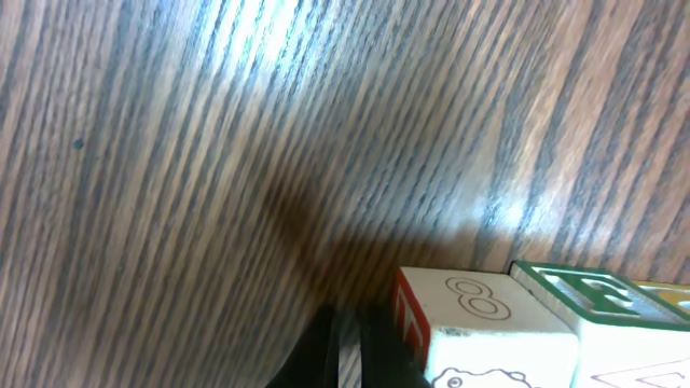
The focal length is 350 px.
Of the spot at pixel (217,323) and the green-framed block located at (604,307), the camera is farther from the spot at pixel (217,323).
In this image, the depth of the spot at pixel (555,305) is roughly 7.5 centimeters.
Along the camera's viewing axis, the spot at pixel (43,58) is 7.7 centimeters out.
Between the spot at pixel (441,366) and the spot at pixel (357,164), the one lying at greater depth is the spot at pixel (357,164).
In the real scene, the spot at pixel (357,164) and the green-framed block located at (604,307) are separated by 6.2 centimeters, point to point.
